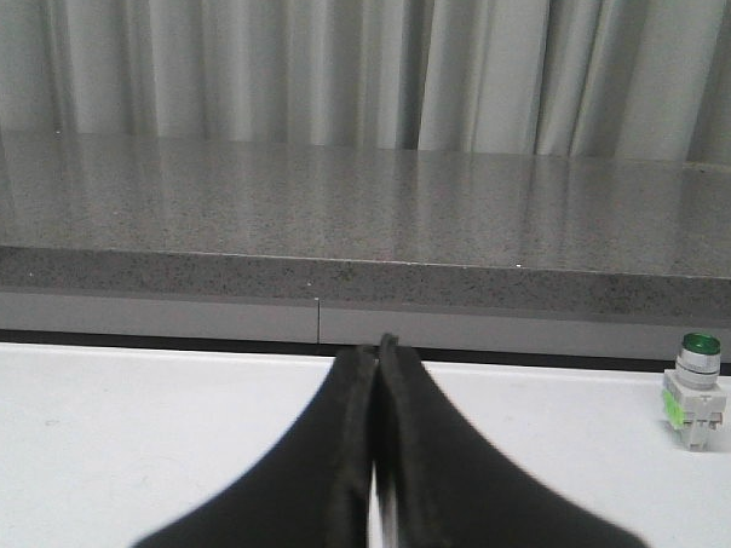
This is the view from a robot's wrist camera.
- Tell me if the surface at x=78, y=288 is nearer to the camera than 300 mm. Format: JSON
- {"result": false}
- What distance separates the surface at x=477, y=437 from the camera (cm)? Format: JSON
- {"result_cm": 8.5}
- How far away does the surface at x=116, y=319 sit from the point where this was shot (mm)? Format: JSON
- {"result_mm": 563}
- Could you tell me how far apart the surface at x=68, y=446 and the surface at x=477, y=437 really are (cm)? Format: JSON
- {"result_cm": 42.1}
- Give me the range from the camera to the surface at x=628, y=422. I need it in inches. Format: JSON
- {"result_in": 18.7}
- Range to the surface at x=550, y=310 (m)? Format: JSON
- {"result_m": 0.527}
